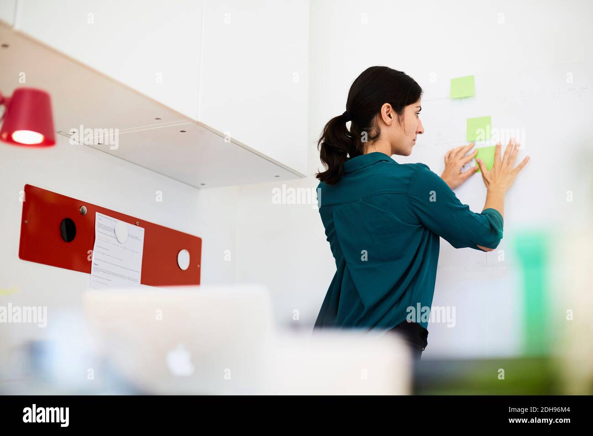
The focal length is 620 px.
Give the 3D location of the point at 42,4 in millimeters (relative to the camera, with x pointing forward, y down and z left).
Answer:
(1250, -431, 514)

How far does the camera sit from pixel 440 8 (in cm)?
221

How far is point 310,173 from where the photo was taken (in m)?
2.36

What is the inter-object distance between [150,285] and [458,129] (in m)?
1.14

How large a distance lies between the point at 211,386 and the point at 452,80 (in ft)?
5.58

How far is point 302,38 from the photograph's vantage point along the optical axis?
232 centimetres

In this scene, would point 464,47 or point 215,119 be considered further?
point 464,47

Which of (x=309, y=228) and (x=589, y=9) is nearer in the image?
(x=589, y=9)

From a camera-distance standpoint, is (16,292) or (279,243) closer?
(16,292)

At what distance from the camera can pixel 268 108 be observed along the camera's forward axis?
6.73 feet

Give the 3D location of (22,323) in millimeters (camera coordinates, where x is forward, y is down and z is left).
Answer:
(1569, 268, 696)

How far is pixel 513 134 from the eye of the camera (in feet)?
6.39

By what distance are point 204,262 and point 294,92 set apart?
707 millimetres

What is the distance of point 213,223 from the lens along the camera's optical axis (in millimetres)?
2377

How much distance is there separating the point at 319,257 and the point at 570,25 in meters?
1.13

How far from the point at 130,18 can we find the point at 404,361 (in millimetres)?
1139

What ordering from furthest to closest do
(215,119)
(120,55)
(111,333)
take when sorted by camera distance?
(215,119), (120,55), (111,333)

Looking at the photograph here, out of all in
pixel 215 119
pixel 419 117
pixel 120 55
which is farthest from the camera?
pixel 419 117

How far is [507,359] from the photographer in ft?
5.95

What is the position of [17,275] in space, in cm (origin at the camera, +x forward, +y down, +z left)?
(158, 15, 72)

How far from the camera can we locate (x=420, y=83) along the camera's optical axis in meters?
2.17

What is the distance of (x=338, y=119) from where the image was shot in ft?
5.90

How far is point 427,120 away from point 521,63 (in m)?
0.35
